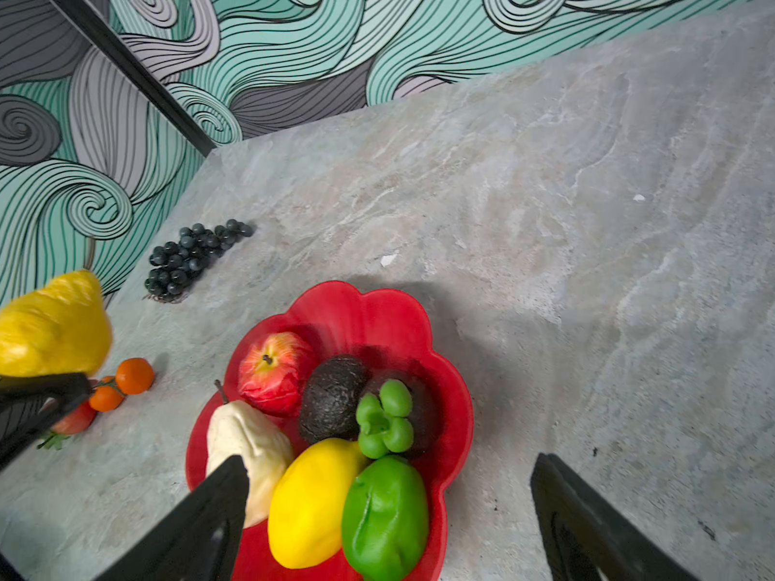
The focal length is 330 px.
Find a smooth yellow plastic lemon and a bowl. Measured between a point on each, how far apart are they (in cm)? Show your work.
Smooth yellow plastic lemon: at (47, 335), depth ≈ 17.1 cm
Bowl: at (373, 325), depth ≈ 30.8 cm
Difference across the image ≈ 16.5 cm
Depth difference = 30.8 − 17.1 = 13.7 cm
Distance = √(difference across the image² + depth difference²) = √(16.5² + 13.7²) = 21.4 cm
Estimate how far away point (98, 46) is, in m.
0.62
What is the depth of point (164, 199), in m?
0.73
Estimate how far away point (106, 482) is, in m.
0.39
